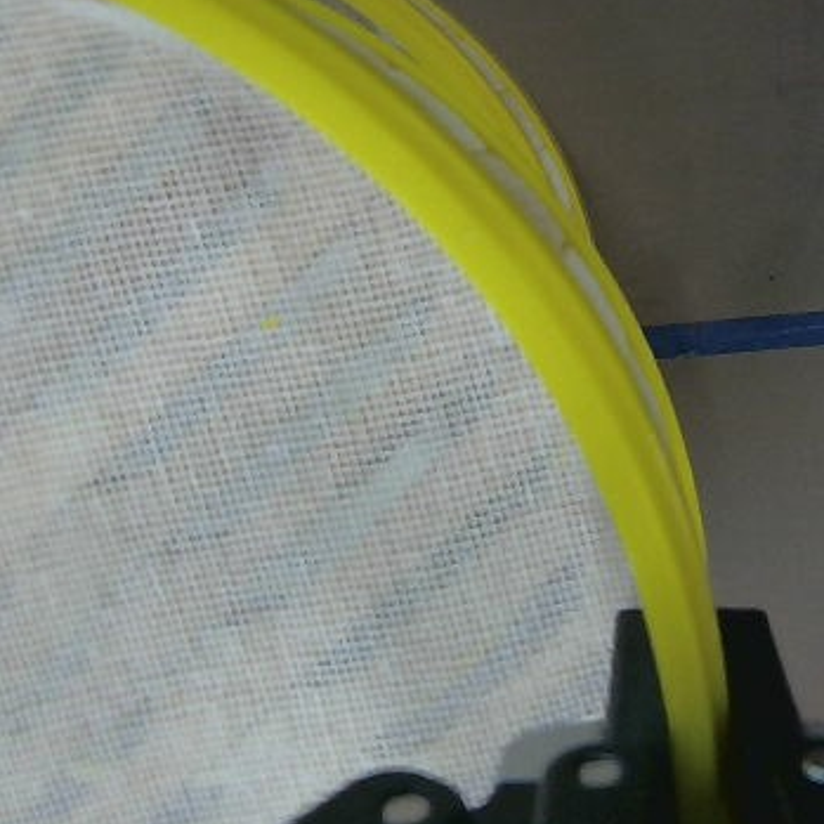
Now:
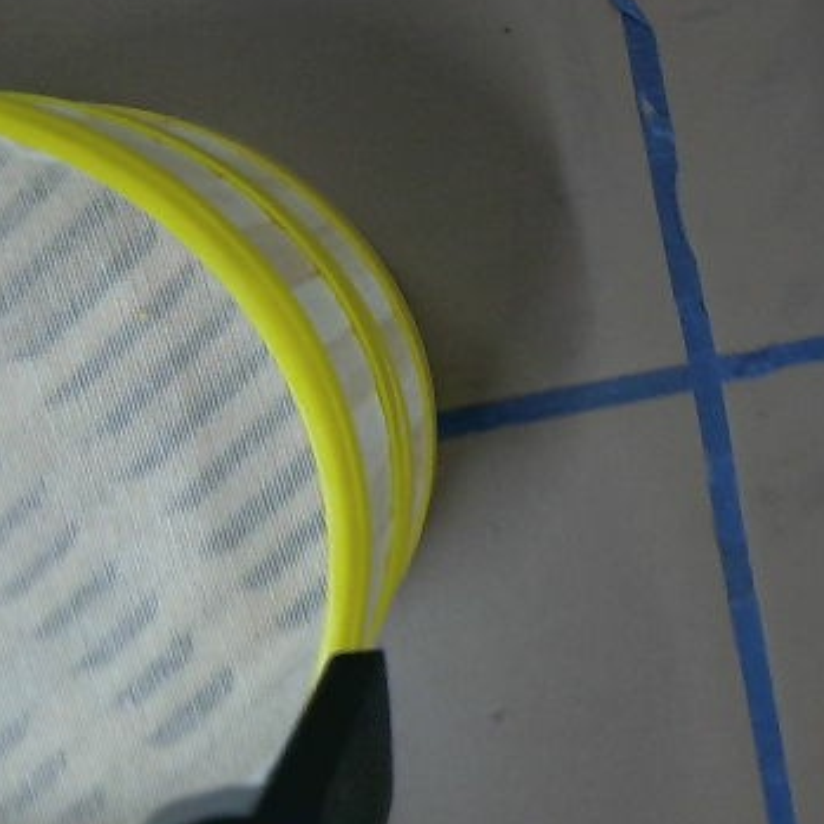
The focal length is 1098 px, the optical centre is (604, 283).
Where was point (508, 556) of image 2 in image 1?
hidden
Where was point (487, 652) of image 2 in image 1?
hidden
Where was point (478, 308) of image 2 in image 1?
[664, 211]
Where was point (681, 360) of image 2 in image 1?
out of view
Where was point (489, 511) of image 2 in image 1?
hidden
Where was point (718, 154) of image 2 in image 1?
out of view
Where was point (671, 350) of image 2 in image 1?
out of view
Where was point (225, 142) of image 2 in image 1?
out of view
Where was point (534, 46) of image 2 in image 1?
out of view
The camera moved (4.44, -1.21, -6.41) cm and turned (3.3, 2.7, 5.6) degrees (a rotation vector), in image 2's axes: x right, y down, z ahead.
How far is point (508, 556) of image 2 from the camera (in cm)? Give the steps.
In image 1: hidden, so can't triangulate
Depth by eye ≈ 38.4 cm
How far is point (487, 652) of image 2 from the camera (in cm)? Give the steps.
In image 1: hidden, so can't triangulate
Depth by eye ≈ 38.9 cm
